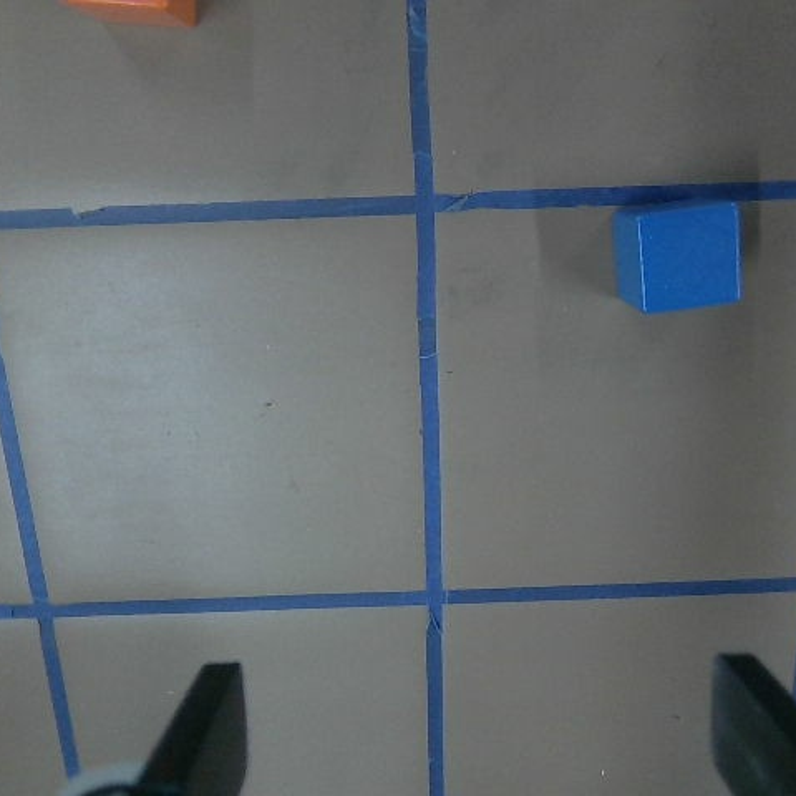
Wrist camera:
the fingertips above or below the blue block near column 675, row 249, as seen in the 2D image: below
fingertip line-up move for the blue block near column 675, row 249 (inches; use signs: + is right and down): (4.5, -4.4)
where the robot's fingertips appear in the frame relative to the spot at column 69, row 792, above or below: above
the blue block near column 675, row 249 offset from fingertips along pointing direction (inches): 8.8
